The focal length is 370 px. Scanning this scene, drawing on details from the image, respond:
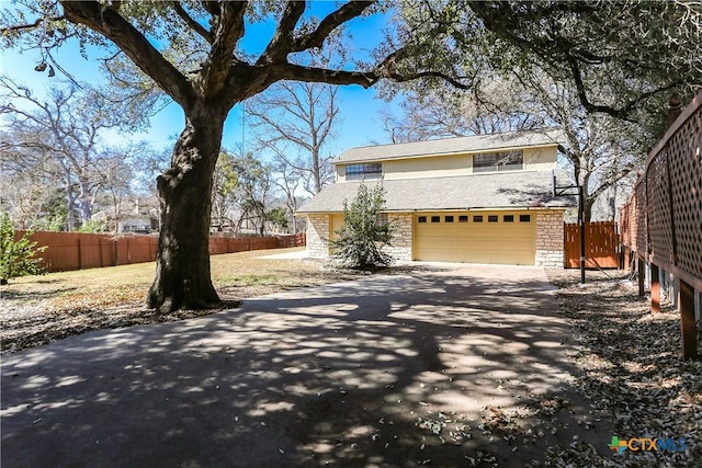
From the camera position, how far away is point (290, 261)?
1691 cm

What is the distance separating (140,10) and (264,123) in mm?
22175

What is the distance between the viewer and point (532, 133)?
51.3 ft

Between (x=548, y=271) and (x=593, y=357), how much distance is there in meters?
9.71

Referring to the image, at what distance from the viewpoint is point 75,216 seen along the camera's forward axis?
29750 mm

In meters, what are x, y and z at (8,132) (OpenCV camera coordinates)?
(-15.85, -4.72, 17.27)

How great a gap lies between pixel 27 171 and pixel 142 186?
8.99 metres

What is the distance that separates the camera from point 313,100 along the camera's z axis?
29.3 metres

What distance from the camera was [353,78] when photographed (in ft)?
26.3

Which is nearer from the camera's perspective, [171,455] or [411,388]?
[171,455]

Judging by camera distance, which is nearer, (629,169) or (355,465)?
(355,465)

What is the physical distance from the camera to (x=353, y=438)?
2521mm

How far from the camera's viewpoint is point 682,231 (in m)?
3.21

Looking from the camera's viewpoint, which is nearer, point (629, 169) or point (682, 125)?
point (682, 125)

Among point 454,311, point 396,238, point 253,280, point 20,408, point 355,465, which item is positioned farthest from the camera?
point 396,238

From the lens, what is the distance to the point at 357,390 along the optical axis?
328cm

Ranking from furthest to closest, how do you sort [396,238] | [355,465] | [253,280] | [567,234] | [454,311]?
1. [396,238]
2. [567,234]
3. [253,280]
4. [454,311]
5. [355,465]

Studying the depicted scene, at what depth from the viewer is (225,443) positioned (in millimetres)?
2455

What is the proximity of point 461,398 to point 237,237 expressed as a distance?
26689 mm

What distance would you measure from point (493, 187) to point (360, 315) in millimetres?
11478

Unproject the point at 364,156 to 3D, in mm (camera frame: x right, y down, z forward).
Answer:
(739, -4198, 20125)

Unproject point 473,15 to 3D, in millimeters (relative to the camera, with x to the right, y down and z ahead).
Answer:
(2079, -3711, 6348)

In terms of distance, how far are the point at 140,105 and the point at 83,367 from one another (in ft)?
27.9
